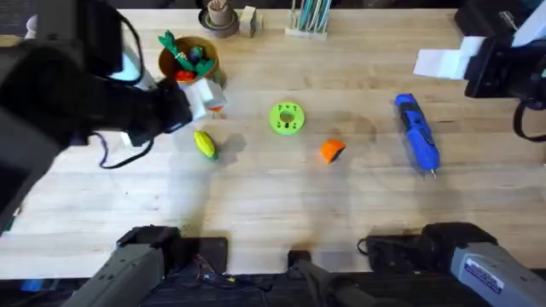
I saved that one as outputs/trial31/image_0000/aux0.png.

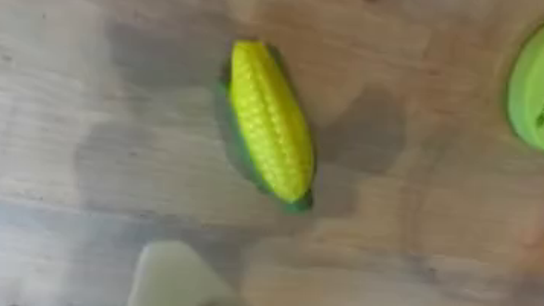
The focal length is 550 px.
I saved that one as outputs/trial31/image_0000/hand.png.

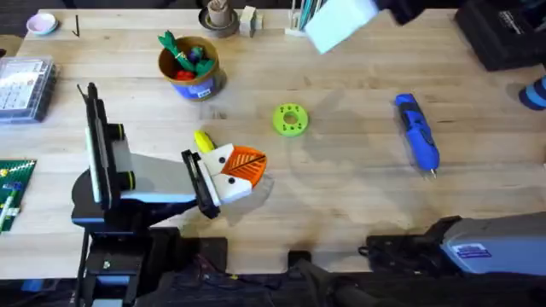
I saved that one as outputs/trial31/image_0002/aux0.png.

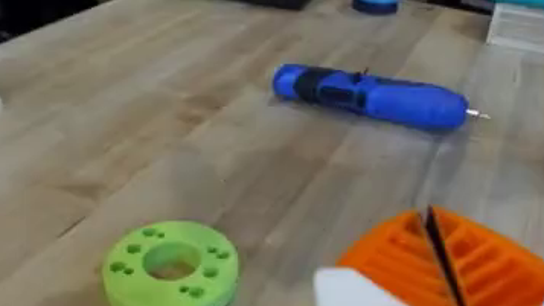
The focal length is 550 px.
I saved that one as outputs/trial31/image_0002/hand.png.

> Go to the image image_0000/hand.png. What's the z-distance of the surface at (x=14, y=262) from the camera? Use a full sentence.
The photo places the surface at (x=14, y=262) at a depth of 27.5 cm.
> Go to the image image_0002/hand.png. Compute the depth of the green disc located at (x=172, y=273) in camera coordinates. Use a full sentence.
From where the picture was taken, the green disc located at (x=172, y=273) is about 38.2 cm away.
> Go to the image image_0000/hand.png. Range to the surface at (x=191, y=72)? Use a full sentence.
The surface at (x=191, y=72) has a depth from the camera of 28.4 cm.
